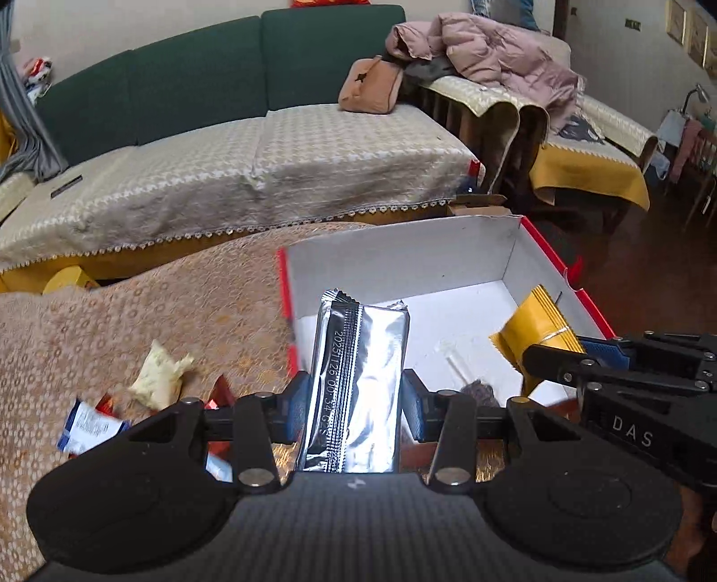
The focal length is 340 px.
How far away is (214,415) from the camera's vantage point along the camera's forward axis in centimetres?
9.0

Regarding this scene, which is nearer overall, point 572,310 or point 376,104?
point 572,310

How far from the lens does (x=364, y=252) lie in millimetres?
345

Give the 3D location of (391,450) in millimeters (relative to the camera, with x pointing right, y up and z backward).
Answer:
(14, -59, -121)

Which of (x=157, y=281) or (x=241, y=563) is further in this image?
(x=157, y=281)

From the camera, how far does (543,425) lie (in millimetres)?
80

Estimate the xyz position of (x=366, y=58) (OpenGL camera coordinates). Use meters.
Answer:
(0.045, 1.002, -1.137)

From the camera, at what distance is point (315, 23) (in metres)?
1.024

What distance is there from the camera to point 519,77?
918 mm

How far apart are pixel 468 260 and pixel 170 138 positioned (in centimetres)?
130.5

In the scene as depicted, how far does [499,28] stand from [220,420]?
1.332 m

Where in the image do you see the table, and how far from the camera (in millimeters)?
(135, 314), 398 millimeters

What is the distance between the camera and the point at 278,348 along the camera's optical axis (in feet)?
1.194

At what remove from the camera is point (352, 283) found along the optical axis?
370 millimetres

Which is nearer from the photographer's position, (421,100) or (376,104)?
(376,104)

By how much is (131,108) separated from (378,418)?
162.0 cm

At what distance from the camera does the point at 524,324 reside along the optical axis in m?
0.177

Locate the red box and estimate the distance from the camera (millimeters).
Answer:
(556, 264), 299 millimeters

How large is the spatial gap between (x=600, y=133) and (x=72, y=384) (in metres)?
1.924

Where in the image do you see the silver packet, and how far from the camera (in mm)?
(359, 385), 135 mm
